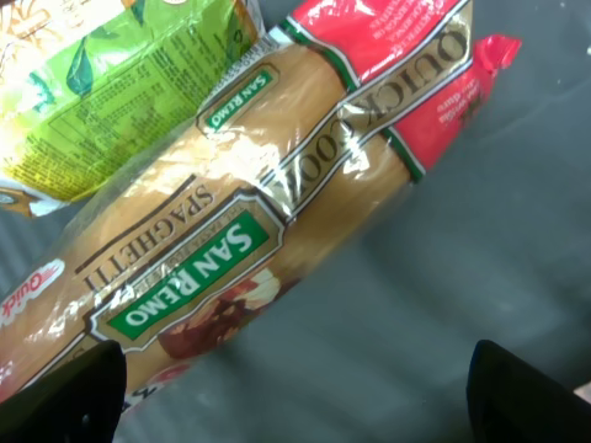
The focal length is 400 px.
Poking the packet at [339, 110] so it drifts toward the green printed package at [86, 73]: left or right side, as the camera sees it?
right

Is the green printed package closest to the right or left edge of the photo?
left

